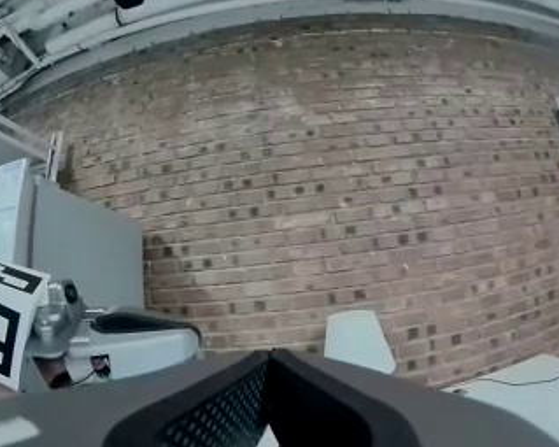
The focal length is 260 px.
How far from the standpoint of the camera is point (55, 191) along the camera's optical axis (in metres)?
0.513

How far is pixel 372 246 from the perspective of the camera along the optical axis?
94.2 cm

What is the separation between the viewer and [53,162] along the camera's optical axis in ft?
3.378

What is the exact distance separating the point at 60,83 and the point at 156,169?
3.616ft

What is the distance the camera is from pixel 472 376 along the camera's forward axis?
2.653ft

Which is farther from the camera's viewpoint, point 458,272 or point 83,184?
point 83,184

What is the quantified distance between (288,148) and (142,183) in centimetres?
64.2

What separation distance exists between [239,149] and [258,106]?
0.225 m

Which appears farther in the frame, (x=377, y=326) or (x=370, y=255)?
(x=370, y=255)

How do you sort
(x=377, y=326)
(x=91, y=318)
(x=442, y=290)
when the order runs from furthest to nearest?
(x=442, y=290), (x=377, y=326), (x=91, y=318)

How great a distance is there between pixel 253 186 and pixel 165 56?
36.29 inches

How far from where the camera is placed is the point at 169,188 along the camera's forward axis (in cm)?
104.7

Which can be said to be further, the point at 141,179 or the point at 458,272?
the point at 141,179

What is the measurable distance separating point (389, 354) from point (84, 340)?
0.744 meters

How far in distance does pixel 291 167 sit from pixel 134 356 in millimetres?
924

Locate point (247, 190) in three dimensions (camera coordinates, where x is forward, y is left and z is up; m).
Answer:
(1.018, 0.123, 0.130)

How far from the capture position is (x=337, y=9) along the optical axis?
1191 mm

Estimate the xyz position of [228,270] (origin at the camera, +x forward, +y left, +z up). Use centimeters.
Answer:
(96.2, 18.8, -17.6)

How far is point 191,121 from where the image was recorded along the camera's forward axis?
110.3 centimetres

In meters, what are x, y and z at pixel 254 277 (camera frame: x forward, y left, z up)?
(0.951, 0.089, -0.199)

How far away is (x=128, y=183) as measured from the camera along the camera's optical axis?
1.070 metres

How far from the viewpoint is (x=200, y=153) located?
1.067 meters

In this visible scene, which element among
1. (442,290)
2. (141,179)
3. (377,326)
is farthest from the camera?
(141,179)
